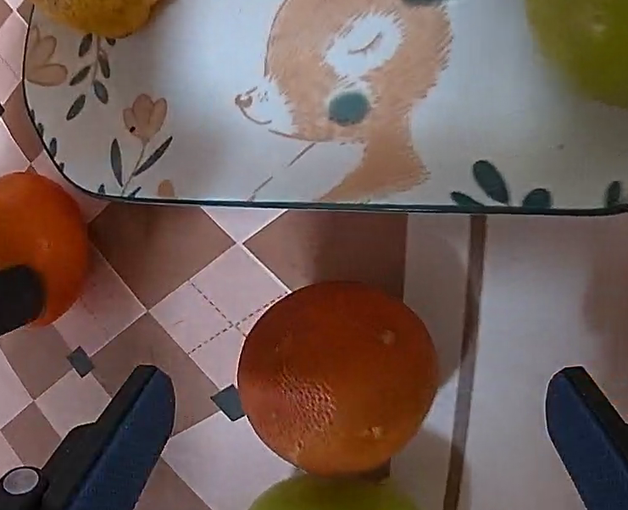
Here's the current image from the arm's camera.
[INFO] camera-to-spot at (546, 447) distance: 0.148m
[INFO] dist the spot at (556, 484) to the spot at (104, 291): 0.190m
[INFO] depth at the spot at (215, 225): 0.189m
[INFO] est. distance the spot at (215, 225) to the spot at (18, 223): 0.078m
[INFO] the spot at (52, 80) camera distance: 0.192m
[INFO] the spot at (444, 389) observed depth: 0.160m
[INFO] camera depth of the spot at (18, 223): 0.176m
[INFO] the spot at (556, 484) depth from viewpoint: 0.147m
